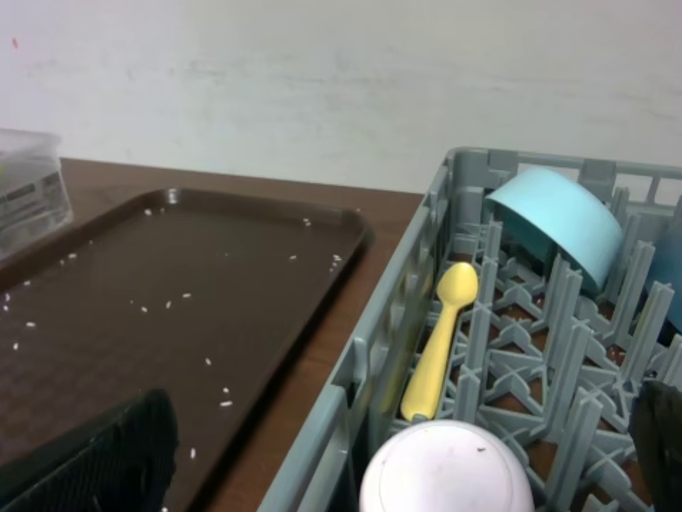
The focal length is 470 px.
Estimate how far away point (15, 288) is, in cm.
41.5
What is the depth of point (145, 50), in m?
0.608
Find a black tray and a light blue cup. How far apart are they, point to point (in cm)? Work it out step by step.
Black tray: at (203, 245), depth ≈ 48.9 cm
Light blue cup: at (552, 213), depth ≈ 33.6 cm
Offset in the image plane ≈ 31.6 cm
Depth offset = 48.9 - 33.6 = 15.3 cm
Total distance = √(offset in the image plane² + depth offset²) = √(31.6² + 15.3²) = 35.1 cm
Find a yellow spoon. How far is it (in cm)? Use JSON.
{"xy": [458, 288], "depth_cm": 37.7}
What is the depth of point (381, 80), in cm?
56.1
